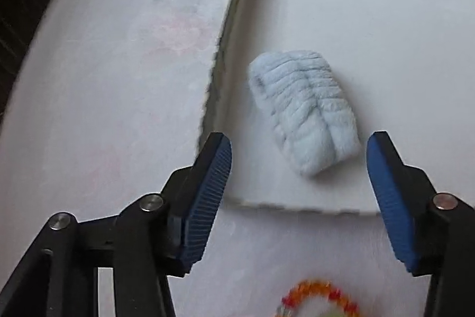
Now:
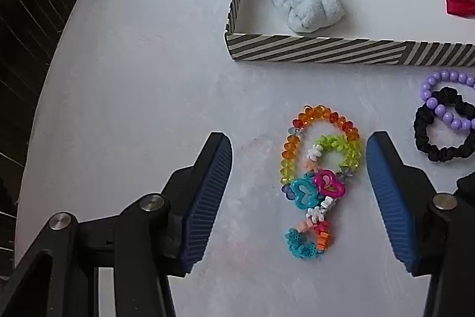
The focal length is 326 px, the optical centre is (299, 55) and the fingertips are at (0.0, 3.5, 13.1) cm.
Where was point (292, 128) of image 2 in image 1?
[280, 308]
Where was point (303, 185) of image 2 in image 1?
out of view
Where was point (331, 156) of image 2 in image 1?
out of view
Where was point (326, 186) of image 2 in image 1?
out of view
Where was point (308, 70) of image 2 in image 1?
[306, 225]
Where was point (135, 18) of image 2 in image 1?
[84, 112]
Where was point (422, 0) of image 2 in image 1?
[462, 107]
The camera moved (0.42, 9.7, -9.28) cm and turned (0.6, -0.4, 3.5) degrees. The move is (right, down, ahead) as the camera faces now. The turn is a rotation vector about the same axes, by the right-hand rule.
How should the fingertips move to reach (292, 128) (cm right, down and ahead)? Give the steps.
Match in image 1: (280, 308)
Lens distortion: too large to triangulate
Depth by eye ≈ 24.2 cm
Right of the camera = (x - centre x) × depth / focal length = (292 - 299) × 24.2 / 326 = -0.5 cm
Down from the camera = (y - centre y) × depth / focal length = (128 - 55) × 24.2 / 326 = 5.4 cm
Offset = (right, down, depth) - fingertips = (-0.5, 5.4, 24.2) - (0.0, 3.5, 13.1) = (-0.5, 1.9, 11.1) cm
Would closing now pinch that exact spot? no
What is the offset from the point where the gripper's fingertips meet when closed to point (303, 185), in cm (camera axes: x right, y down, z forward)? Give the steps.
Match in image 1: out of view, so can't triangulate
Depth by eye ≈ 21.0 cm
Right of the camera ≈ 0.2 cm
Down from the camera ≈ 8.9 cm
Offset = (right, down, depth) - fingertips = (0.2, 8.9, 21.0) - (0.0, 3.5, 13.1) = (0.2, 5.4, 7.9) cm
Would closing now pinch that exact spot? no
